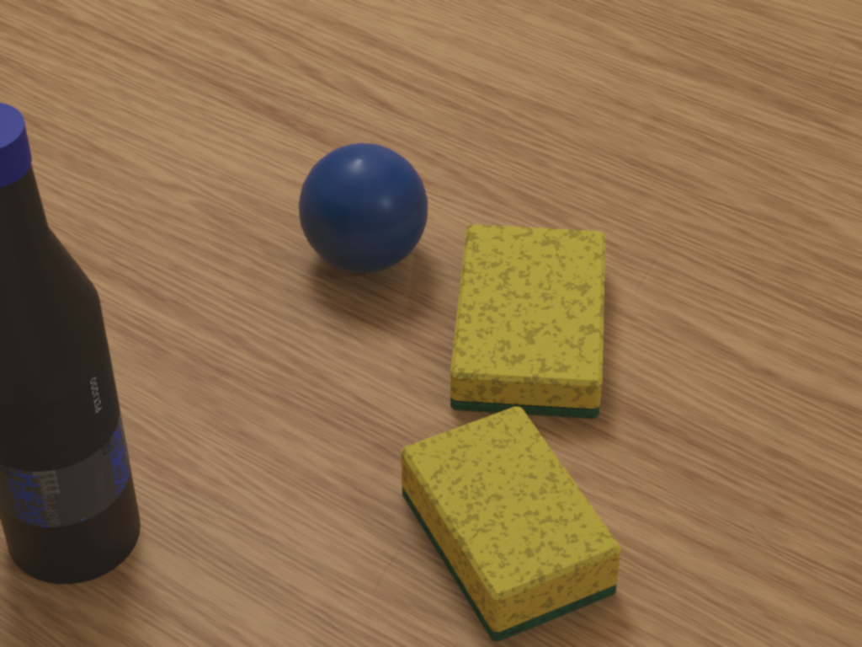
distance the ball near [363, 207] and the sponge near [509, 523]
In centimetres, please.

19.6 centimetres

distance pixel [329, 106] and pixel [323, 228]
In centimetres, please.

16.1 centimetres

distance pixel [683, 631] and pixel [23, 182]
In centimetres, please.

33.7 centimetres

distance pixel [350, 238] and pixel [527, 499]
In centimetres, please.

18.2 centimetres

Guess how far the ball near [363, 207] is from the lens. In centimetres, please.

88.2 centimetres

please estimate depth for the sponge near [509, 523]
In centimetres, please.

76.7 centimetres

